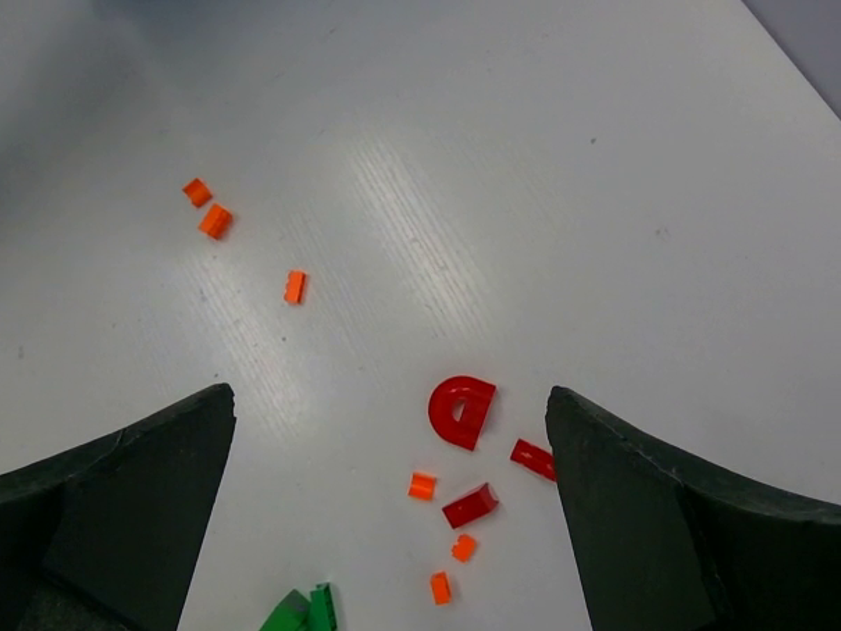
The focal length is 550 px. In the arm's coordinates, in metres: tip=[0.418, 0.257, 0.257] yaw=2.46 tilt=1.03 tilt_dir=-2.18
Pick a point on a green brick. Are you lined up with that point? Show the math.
Green brick: at (320, 621)
Where the gripper would land, going straight down: (444, 408)
Gap right in the image ~ -0.084 m
Gap up in the image ~ -0.143 m
Image right, in the arm's axes = (cos(yaw), sin(yaw)) = (cos(2.46), sin(2.46)) = (-0.777, 0.630)
Image up, in the arm's axes = (-sin(yaw), cos(yaw)) = (-0.630, -0.777)
Move = gap right * image right + gap up * image up = -0.084 * (-0.777, 0.630) + (-0.143) * (-0.630, -0.777) = (0.155, 0.058) m
Target = tip + move = (0.418, 0.257) + (0.155, 0.058) = (0.573, 0.315) m
Distance to move = sqrt(0.155**2 + 0.058**2) = 0.165 m
Lined up (within 0.02 m)? 0.165 >= 0.02, so no
